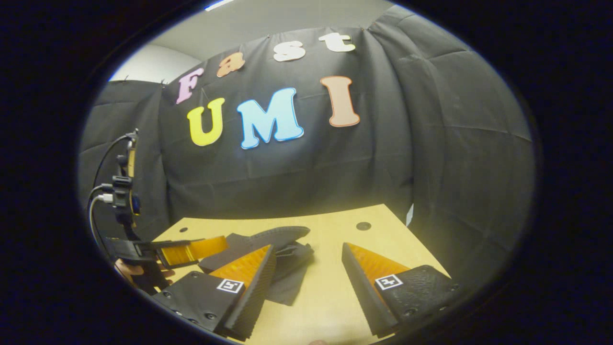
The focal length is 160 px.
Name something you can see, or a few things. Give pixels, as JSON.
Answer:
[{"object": "jeans", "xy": [287, 251]}]

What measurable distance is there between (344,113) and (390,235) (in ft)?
1.998

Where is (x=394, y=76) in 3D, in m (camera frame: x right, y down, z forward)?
(0.458, -0.596, 0.537)

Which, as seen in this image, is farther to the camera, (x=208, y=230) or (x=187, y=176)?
(x=187, y=176)

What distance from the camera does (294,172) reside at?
71.5cm

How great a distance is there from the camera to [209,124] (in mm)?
754

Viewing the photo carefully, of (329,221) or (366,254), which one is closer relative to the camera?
(366,254)

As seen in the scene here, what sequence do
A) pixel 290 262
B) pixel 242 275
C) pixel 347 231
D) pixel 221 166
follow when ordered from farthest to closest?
pixel 221 166, pixel 347 231, pixel 290 262, pixel 242 275

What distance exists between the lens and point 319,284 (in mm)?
276

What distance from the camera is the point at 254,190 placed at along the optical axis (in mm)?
760

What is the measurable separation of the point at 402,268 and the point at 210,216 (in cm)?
109.2

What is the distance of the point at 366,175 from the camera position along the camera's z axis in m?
0.727

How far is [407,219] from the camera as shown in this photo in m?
0.716

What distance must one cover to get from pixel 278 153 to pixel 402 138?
0.612 m

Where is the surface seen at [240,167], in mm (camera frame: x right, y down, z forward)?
(-352, -54, 757)

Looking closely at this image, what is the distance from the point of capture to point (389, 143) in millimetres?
656

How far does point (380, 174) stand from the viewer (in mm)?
714

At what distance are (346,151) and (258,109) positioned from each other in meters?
0.497
